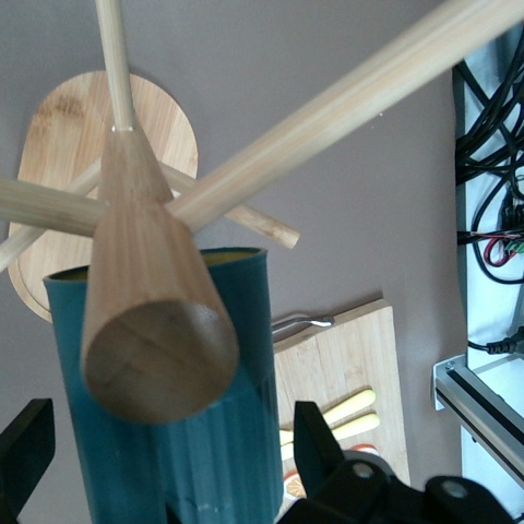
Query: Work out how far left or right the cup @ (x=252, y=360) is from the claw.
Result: Right by 2.4 cm.
